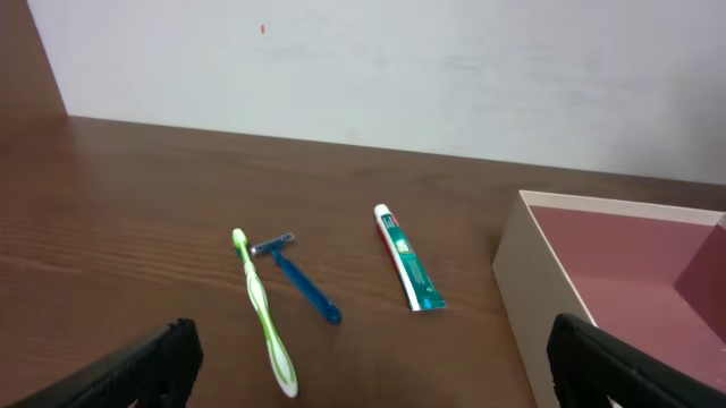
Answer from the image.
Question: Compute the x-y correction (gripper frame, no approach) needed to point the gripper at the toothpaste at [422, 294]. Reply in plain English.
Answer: To center the toothpaste at [422, 294] on the tool axis, the gripper moves 5.0 centimetres right and 14.1 centimetres down.

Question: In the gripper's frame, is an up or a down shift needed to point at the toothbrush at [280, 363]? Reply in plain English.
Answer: It's down.

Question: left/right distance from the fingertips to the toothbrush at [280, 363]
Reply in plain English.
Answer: Estimate: 5.9 centimetres left.

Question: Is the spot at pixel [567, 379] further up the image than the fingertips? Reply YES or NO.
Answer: NO.

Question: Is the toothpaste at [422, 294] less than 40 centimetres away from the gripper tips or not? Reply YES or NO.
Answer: YES

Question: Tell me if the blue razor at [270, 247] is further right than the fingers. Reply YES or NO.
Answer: NO

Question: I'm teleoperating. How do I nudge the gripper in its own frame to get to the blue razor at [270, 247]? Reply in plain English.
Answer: Move 9.5 centimetres left, 12.9 centimetres down and 24.2 centimetres forward.

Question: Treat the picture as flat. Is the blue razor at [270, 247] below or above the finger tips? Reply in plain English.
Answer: The blue razor at [270, 247] appears above the finger tips in the picture.

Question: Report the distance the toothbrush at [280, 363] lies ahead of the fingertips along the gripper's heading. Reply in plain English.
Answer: 10.9 centimetres along the approach axis.

